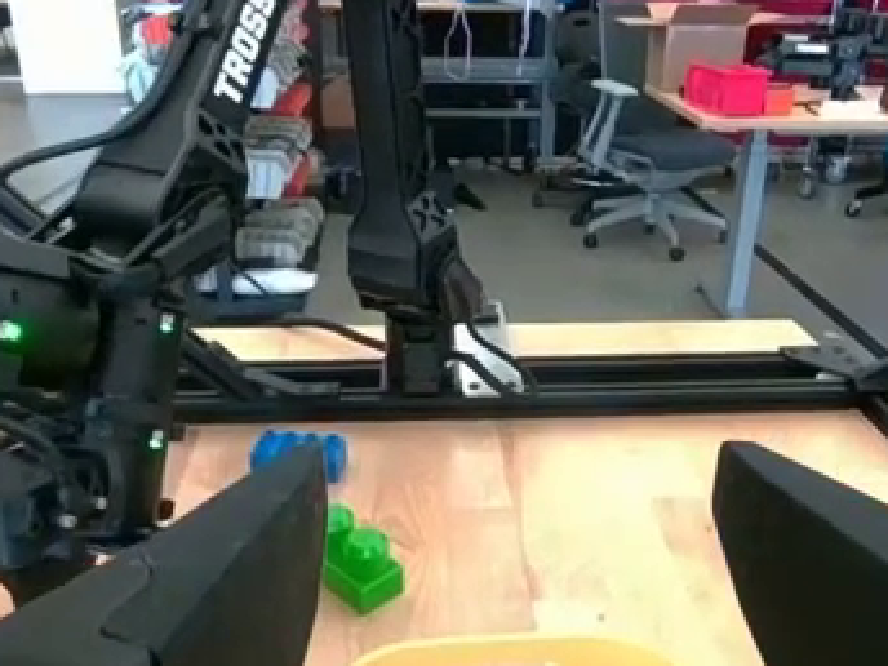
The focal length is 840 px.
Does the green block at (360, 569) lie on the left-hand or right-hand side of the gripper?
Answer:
left
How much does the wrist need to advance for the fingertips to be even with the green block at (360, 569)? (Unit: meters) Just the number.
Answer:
0.295
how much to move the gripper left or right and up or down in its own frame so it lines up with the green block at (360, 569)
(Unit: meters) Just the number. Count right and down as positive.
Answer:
(-0.056, 0.234)
